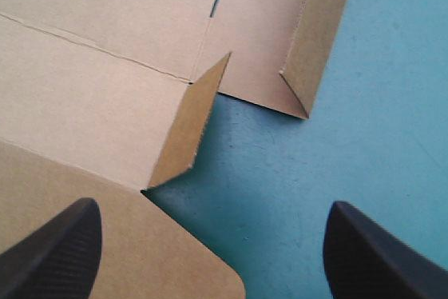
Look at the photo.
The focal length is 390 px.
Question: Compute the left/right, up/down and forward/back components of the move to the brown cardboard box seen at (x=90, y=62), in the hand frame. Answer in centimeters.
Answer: Left by 10.6 centimetres, up by 0.0 centimetres, forward by 24.0 centimetres.

